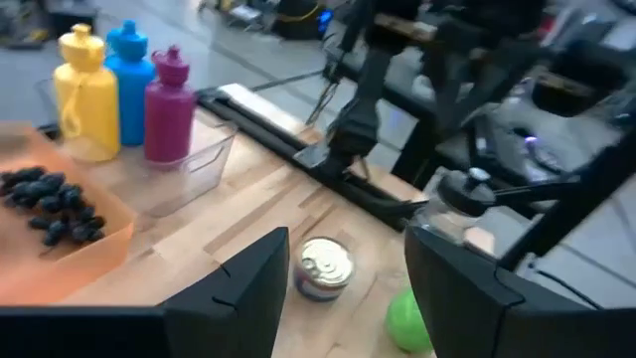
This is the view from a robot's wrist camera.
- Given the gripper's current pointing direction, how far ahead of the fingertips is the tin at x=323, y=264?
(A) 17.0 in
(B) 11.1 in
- (B) 11.1 in
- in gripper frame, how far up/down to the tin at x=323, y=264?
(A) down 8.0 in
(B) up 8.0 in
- (A) down 8.0 in
